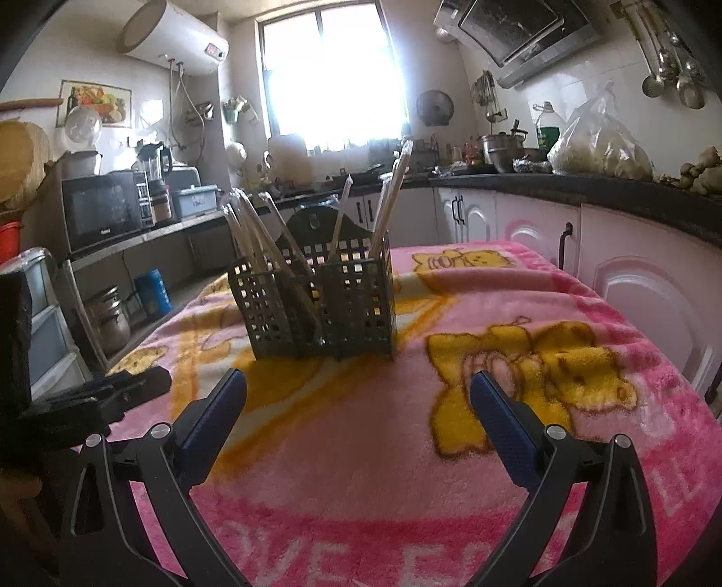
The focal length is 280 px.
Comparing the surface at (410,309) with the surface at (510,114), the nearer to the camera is the surface at (410,309).
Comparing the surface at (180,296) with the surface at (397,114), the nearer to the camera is the surface at (180,296).
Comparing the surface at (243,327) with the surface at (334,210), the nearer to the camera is the surface at (334,210).
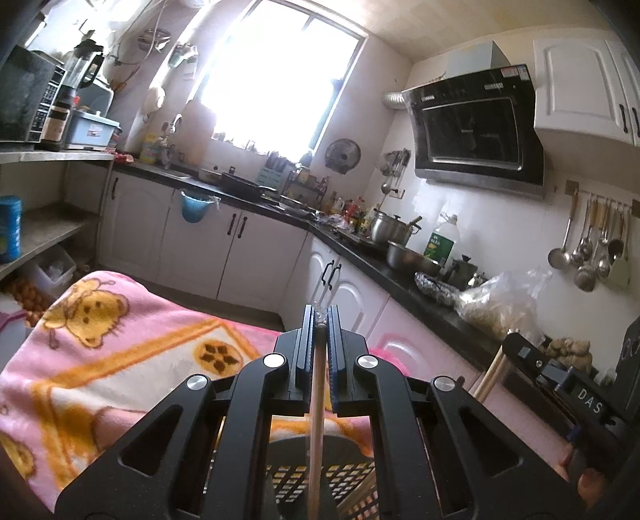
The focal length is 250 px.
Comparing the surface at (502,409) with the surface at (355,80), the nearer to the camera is the surface at (502,409).
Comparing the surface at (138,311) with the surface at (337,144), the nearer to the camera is the surface at (138,311).
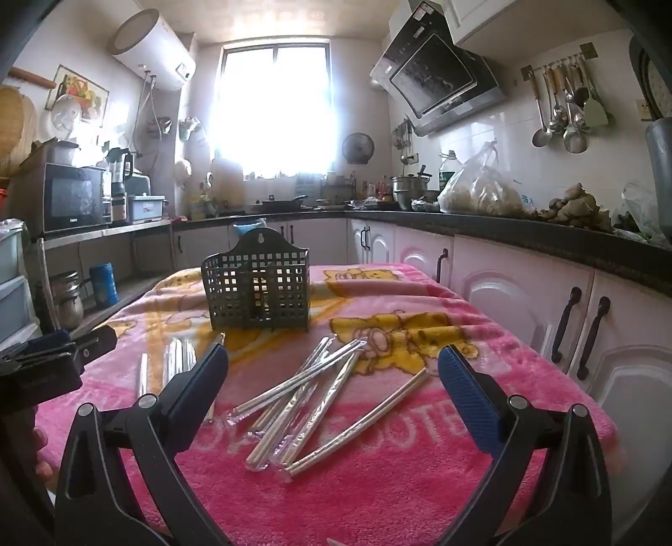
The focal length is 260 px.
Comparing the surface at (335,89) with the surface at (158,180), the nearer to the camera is the surface at (158,180).
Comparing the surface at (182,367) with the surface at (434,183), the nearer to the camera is the surface at (182,367).
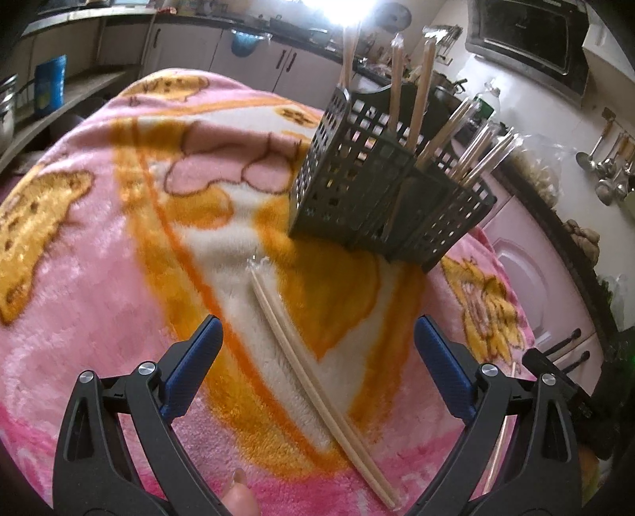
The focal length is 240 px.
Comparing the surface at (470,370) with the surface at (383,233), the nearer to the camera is the surface at (470,370).
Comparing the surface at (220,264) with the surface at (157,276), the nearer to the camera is the surface at (157,276).
